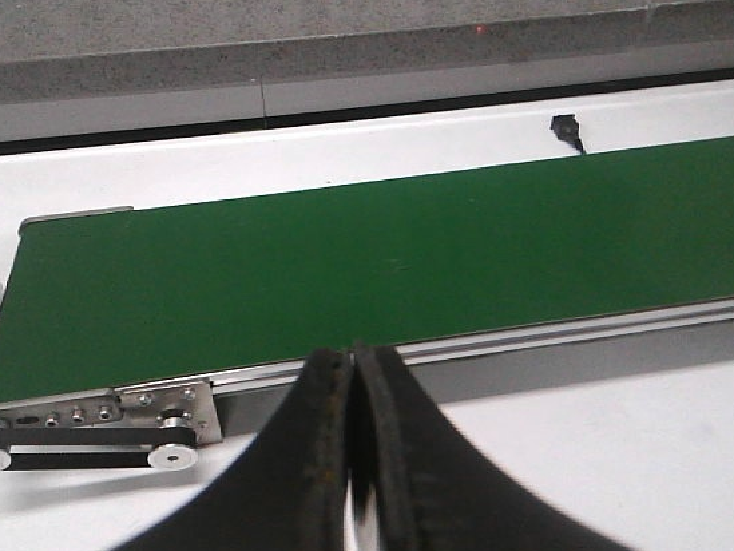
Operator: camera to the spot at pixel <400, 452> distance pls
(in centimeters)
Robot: 8.1 centimetres
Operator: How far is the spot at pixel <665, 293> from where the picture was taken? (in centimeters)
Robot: 41.2 centimetres
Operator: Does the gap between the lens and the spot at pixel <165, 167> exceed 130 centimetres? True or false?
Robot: False
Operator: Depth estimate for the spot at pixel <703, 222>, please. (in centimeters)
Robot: 44.9 centimetres
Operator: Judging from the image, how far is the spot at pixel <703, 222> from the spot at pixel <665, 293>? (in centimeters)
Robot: 7.3 centimetres
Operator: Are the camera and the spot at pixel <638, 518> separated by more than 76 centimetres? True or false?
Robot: False
